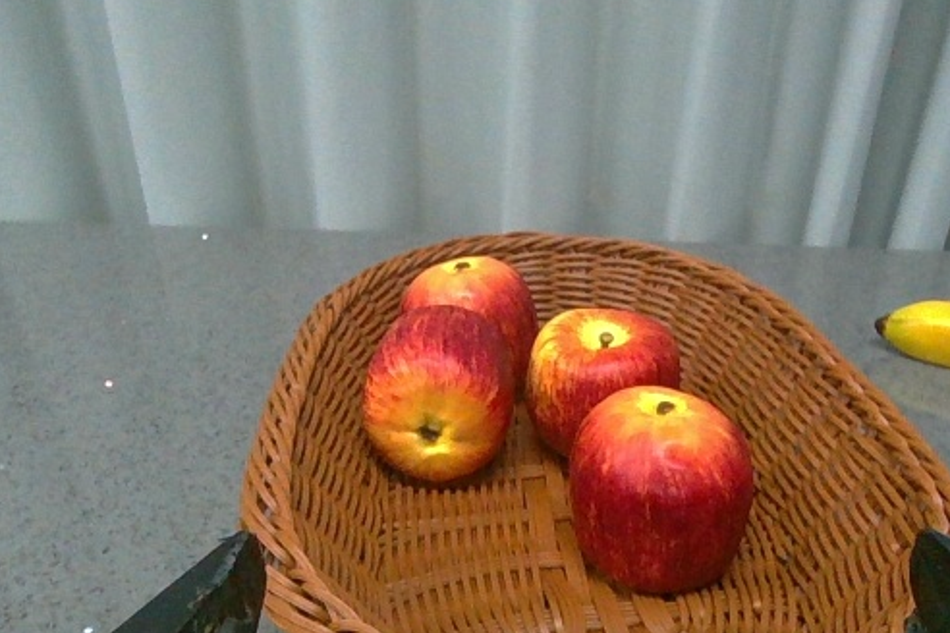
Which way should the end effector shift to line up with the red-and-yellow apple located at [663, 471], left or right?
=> right
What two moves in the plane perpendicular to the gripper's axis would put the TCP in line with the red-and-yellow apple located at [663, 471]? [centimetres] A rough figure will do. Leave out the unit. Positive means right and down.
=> 4, 9
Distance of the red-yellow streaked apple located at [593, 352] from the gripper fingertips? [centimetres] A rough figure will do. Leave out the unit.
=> 23
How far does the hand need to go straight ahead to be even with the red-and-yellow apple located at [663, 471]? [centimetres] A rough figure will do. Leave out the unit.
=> 13
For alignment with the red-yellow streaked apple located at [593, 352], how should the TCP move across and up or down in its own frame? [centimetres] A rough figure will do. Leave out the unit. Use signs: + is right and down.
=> 3, 8
